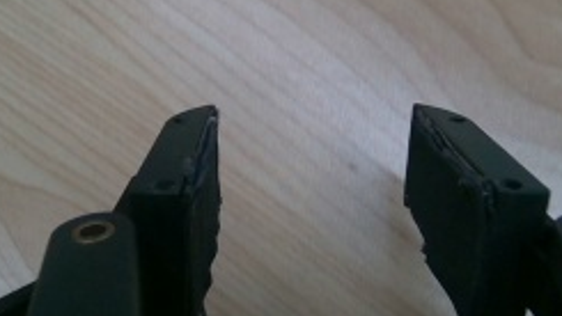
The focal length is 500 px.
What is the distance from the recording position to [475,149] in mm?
83

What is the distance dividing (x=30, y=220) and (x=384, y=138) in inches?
4.04

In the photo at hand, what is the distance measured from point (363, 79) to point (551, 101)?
4.9 centimetres

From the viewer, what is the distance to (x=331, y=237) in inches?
5.17

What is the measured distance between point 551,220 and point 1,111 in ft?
0.50

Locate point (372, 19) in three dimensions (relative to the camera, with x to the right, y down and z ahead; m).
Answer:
(0.027, -0.041, 0.143)

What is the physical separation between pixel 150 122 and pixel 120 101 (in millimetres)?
12

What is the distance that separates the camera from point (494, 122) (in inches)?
5.20

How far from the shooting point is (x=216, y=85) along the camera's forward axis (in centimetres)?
14.5

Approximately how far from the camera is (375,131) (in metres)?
0.14

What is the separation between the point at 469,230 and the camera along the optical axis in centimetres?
7.7

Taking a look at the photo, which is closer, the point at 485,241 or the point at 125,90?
the point at 485,241

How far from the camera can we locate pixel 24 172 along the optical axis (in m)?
0.15

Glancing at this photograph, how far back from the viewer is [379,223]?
0.428ft

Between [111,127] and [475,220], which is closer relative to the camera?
[475,220]

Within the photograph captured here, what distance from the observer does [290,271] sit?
13.1cm

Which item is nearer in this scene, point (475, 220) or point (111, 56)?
point (475, 220)

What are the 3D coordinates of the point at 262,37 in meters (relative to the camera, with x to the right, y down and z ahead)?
(-0.005, -0.036, 0.146)

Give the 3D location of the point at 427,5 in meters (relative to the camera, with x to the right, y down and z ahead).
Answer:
(0.042, -0.044, 0.142)

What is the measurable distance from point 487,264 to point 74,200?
0.369ft

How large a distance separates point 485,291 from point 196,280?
0.04 metres
